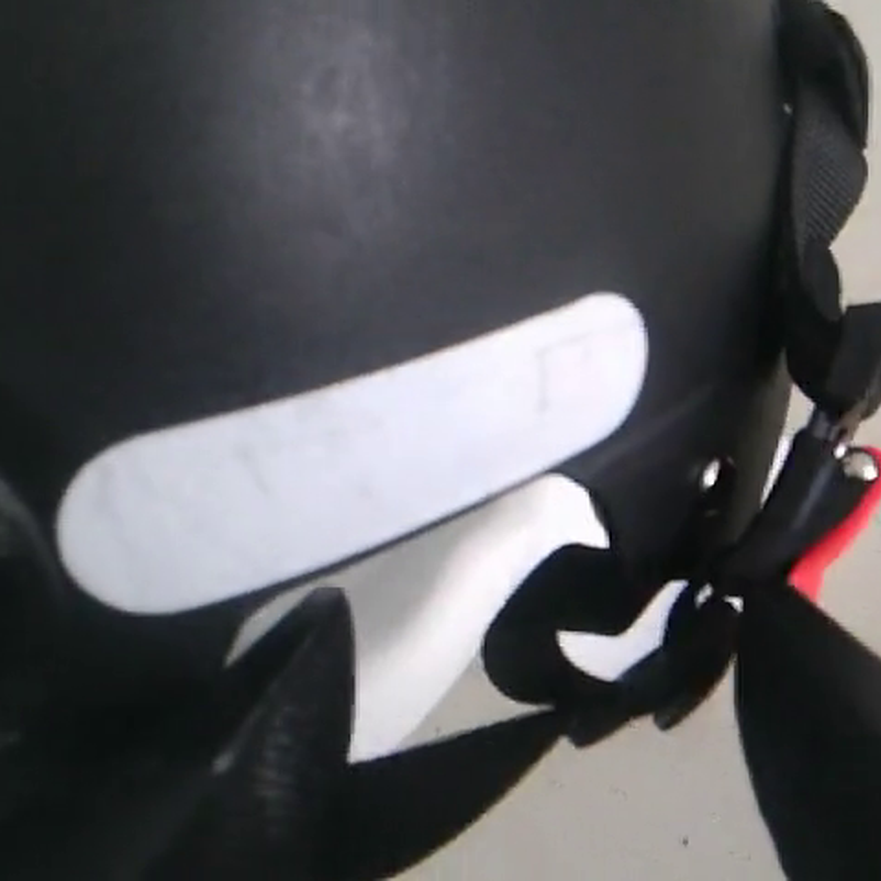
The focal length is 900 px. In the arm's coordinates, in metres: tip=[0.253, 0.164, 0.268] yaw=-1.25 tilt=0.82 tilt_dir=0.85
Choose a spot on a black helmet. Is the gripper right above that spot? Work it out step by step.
Black helmet: at (325, 184)
Spot straight below the gripper: (868, 695)
Gap right in the image ≈ 0.007 m (measured parallel to the ground, though from here the point appears left of the landing spot)
Gap up in the image ≈ 0.036 m
Image right, in the arm's axes = (cos(yaw), sin(yaw)) = (cos(-1.25), sin(-1.25)) = (0.315, -0.949)
Image up, in the arm's axes = (-sin(yaw), cos(yaw)) = (0.949, 0.315)
Move = gap right · image right + gap up · image up = 0.007 · (0.315, -0.949) + 0.036 · (0.949, 0.315) = (0.036, 0.005) m
New position = tip + move = (0.253, 0.164) + (0.036, 0.005) = (0.289, 0.169) m
Distance to move = √(0.036² + 0.005²) = 0.036 m
Lined up (within 0.02 m)? 0.036 ≥ 0.02, so no
